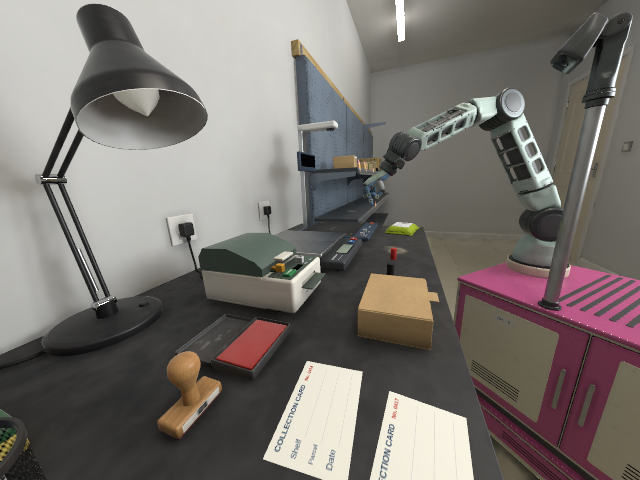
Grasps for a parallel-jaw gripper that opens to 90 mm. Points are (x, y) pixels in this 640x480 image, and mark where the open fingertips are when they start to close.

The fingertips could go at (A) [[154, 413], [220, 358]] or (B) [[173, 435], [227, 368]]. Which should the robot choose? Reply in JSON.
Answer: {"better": "A", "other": "misses"}

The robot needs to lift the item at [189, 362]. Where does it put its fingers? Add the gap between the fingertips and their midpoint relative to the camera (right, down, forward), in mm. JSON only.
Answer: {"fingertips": [[158, 393], [211, 368]], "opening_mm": 51, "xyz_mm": [-146, 153, 250]}

